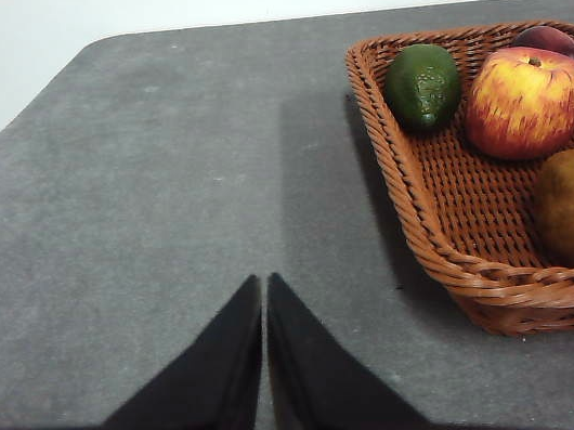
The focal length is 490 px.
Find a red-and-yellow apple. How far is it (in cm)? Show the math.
Position in the image: (527, 94)
Endpoints: (517, 158), (534, 49)
Span in the image = √((534 - 517)² + (158 - 49)²) = 110 px
Physical span ≈ 7.2 cm
Depth = focal length × physical span / span in the image = 490 × 7.2 / 110 = 32.1 cm
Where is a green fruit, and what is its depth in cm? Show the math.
Position in the image: (421, 82)
Endpoints: (385, 88), (459, 88)
Span in the image = 459 - 385 = 74 px
Physical span ≈ 5.2 cm
Depth = focal length × physical span / span in the image = 490 × 5.2 / 74 = 34.4 cm
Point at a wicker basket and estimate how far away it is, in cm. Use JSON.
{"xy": [462, 202], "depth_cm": 30.8}
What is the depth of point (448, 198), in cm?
31.2
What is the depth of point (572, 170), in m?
0.25
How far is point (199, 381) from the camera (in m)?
0.08
